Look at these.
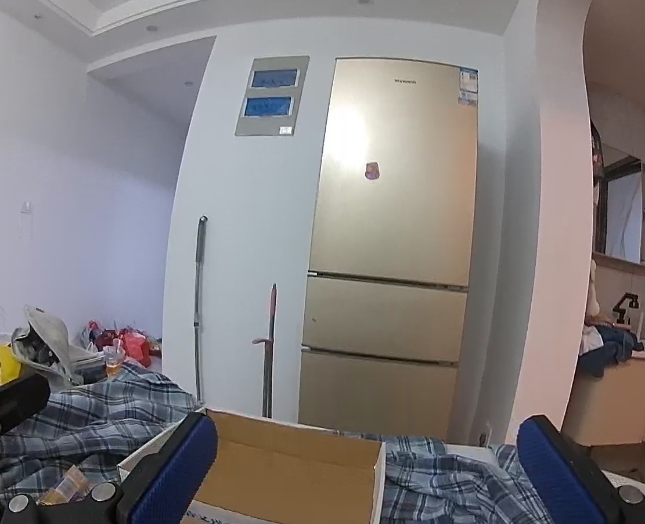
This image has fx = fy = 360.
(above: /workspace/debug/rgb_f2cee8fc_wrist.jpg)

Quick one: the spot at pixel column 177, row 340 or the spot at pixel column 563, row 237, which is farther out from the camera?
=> the spot at pixel column 177, row 340
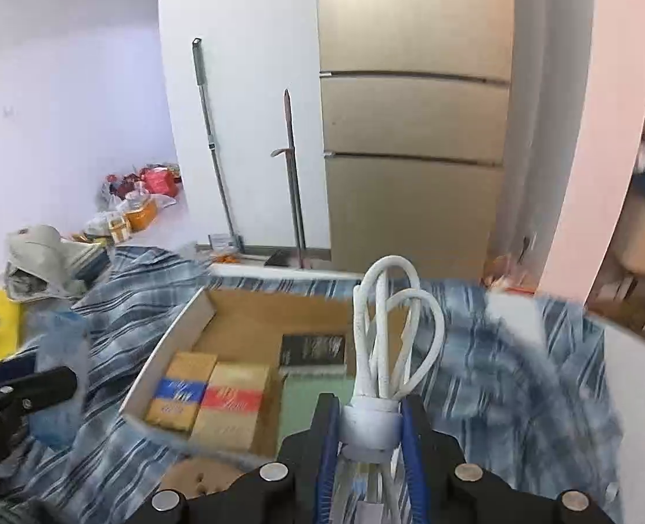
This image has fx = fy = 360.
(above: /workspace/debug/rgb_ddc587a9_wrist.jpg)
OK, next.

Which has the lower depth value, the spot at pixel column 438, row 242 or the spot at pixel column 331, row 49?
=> the spot at pixel column 331, row 49
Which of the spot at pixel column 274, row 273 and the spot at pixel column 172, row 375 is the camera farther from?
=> the spot at pixel column 274, row 273
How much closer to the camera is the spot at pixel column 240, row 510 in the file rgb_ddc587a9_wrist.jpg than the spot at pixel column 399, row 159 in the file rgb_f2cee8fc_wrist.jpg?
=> 107.2cm
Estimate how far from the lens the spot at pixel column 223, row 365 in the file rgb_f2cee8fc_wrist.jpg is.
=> around 175.4cm
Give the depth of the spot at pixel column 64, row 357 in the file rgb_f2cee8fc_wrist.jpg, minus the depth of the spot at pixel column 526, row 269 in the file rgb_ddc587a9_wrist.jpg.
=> -86.6cm
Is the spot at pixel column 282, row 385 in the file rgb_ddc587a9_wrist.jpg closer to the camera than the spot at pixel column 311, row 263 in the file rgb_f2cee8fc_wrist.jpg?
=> yes
